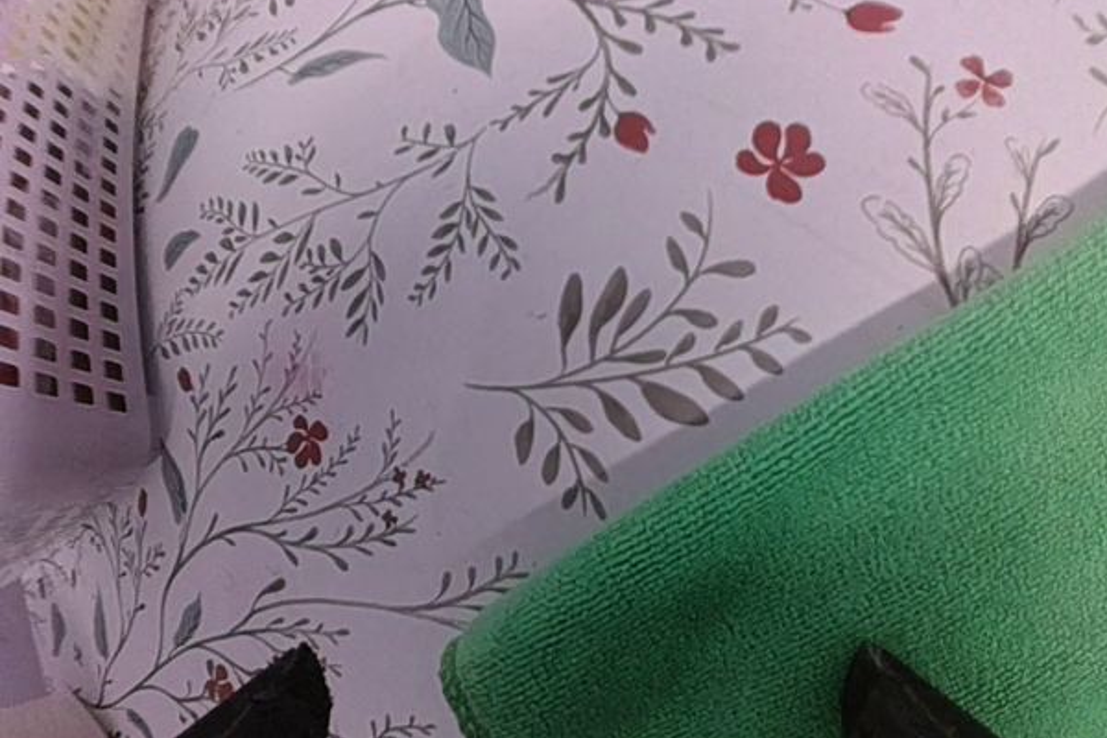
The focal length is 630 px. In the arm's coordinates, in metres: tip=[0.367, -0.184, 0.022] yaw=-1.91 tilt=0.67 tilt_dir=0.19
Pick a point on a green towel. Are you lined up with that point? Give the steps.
Green towel: pixel (965, 508)
Spot straight below the gripper: (597, 683)
Gap right in the image: about 0.061 m
Gap up in the image: about 0.030 m
Image right, in the arm's axes = (cos(yaw), sin(yaw)) = (cos(-1.91), sin(-1.91)) = (-0.333, -0.943)
Image up, in the arm's axes = (-sin(yaw), cos(yaw)) = (0.943, -0.333)
Move = gap right * image right + gap up * image up = 0.061 * (-0.333, -0.943) + 0.030 * (0.943, -0.333) = (0.008, -0.068) m
New position = tip + move = (0.367, -0.184) + (0.008, -0.068) = (0.375, -0.252) m
Length of the move = sqrt(0.008^2 + (-0.068)^2) = 0.068 m
Lined up (within 0.02 m)? 0.068 >= 0.02, so no
